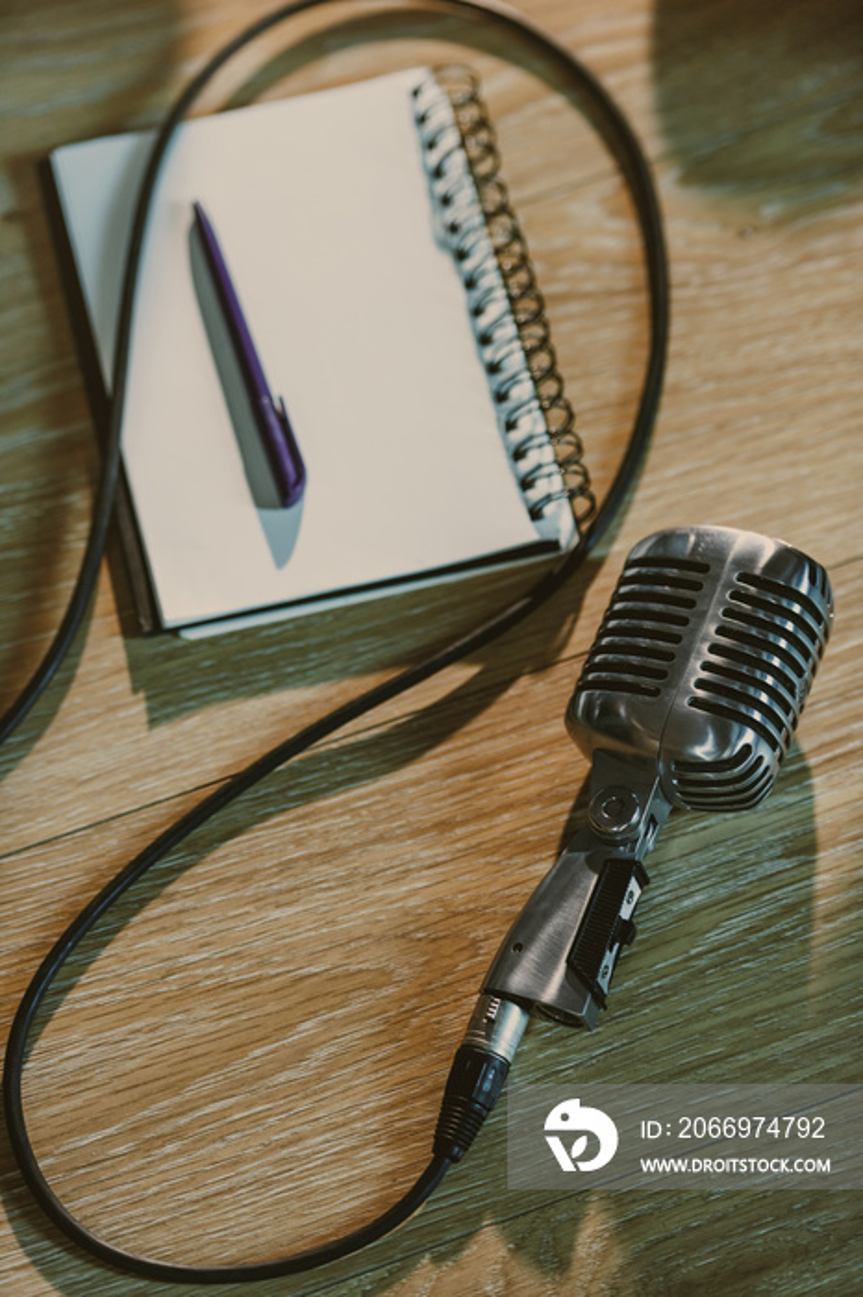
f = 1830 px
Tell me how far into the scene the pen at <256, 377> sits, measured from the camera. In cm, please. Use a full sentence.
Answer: The pen at <256, 377> lies at roughly 73.9 centimeters from the camera.
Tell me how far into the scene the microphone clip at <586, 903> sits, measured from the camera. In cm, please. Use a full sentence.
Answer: The microphone clip at <586, 903> lies at roughly 65.5 centimeters from the camera.
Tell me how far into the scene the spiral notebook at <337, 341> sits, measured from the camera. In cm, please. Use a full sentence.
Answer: The spiral notebook at <337, 341> lies at roughly 75.2 centimeters from the camera.
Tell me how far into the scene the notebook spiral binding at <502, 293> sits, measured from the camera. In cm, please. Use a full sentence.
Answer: The notebook spiral binding at <502, 293> lies at roughly 76.2 centimeters from the camera.
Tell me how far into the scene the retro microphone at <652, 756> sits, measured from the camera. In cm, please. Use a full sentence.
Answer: The retro microphone at <652, 756> lies at roughly 63.9 centimeters from the camera.
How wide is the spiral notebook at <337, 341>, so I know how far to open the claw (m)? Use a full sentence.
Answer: For the spiral notebook at <337, 341>, the width is 0.187 meters.
